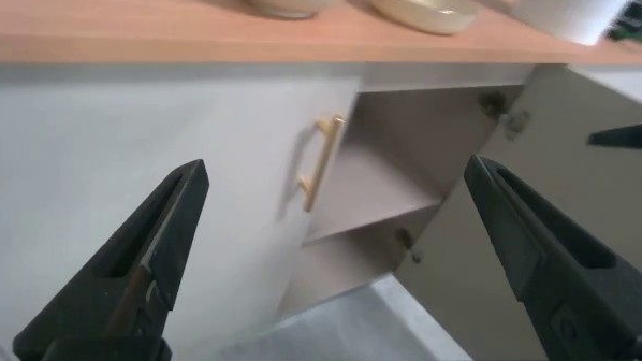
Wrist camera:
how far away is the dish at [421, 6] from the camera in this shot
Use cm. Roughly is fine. 38 centimetres.
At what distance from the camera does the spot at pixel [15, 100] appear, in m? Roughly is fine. 0.20 metres.
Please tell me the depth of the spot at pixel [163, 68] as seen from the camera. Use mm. 228 millimetres.
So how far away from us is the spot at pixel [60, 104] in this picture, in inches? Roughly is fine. 8 inches.
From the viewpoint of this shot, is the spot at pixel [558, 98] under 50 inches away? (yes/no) Yes.
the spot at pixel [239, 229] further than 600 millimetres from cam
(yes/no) No.
